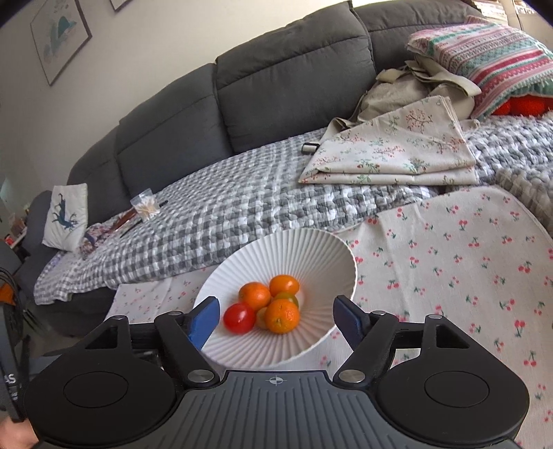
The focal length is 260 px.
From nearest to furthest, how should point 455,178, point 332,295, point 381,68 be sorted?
point 332,295, point 455,178, point 381,68

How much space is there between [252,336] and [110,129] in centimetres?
144.8

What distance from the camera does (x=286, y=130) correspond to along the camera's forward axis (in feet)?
2.586

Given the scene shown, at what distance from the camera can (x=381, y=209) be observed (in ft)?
1.162

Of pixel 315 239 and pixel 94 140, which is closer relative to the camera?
pixel 315 239

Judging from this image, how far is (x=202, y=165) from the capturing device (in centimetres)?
92.1

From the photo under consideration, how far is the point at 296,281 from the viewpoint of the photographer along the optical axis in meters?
0.319

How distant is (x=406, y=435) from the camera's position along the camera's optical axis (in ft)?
0.116

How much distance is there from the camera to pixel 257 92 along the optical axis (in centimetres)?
77.9

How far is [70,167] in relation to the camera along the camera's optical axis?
4.145ft

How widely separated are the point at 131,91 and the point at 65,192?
658 mm

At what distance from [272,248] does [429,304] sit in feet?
0.750

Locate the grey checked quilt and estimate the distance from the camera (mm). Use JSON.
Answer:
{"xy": [225, 210], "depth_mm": 486}

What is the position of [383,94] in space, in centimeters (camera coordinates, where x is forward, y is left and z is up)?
(53.7, -26.7, 36.4)

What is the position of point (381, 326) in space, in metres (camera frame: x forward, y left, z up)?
(0.082, -0.036, -0.031)

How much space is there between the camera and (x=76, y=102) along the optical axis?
1072 millimetres

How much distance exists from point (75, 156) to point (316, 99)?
5.010 feet

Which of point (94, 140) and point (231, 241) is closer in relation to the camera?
point (231, 241)
